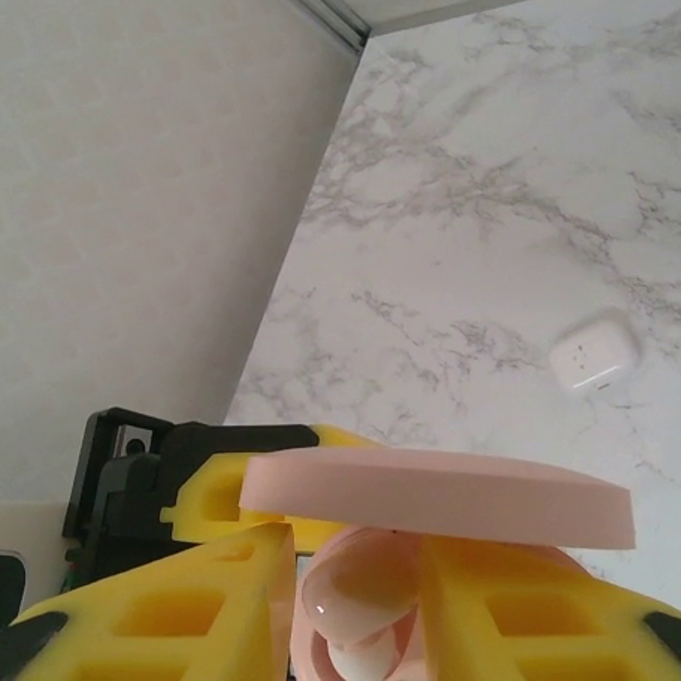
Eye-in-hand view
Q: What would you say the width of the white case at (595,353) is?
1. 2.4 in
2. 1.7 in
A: 1
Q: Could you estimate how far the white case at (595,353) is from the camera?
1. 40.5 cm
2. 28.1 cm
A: 1
